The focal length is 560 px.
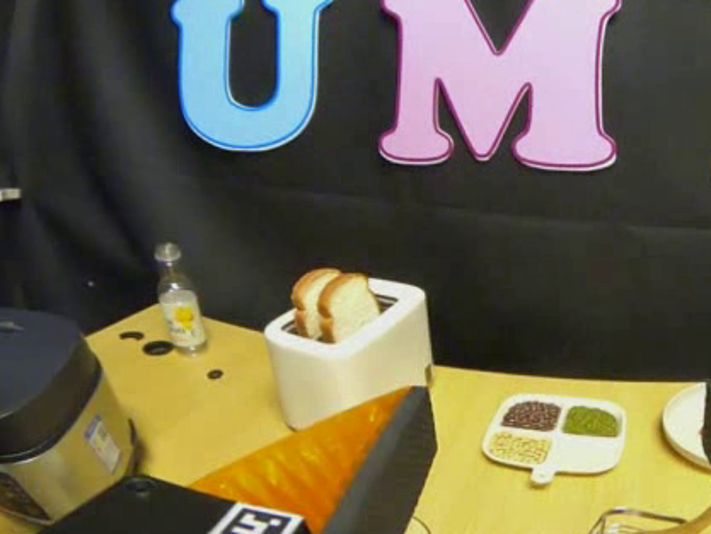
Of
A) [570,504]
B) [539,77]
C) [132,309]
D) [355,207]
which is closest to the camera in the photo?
[570,504]

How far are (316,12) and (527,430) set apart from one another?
721mm

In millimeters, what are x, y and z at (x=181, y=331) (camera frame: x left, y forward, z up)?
(284, 835, -126)

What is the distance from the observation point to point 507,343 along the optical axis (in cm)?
85.4

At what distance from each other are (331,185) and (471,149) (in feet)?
0.754

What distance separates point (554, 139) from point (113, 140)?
31.89 inches

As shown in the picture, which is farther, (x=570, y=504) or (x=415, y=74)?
(x=415, y=74)

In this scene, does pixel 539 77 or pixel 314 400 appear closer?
pixel 314 400

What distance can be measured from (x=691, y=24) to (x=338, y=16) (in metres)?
0.535

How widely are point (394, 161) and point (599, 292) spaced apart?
386mm

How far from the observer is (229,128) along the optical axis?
2.855 ft

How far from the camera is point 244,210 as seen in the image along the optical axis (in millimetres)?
916

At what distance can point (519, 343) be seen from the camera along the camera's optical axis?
84.8 centimetres

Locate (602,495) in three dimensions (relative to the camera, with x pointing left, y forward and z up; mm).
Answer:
(-221, 482, -284)

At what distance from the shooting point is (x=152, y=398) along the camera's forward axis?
742 millimetres

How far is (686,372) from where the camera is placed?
0.786 metres

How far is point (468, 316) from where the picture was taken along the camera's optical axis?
0.856 metres

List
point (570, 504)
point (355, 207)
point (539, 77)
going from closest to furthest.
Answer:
point (570, 504) < point (539, 77) < point (355, 207)

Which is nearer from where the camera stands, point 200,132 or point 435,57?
point 435,57

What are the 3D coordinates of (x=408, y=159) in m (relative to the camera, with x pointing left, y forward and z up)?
(-0.077, 0.790, 0.179)

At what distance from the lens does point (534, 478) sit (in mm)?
518

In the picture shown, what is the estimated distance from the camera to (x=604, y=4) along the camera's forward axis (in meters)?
0.614

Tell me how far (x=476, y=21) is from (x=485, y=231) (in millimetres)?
351
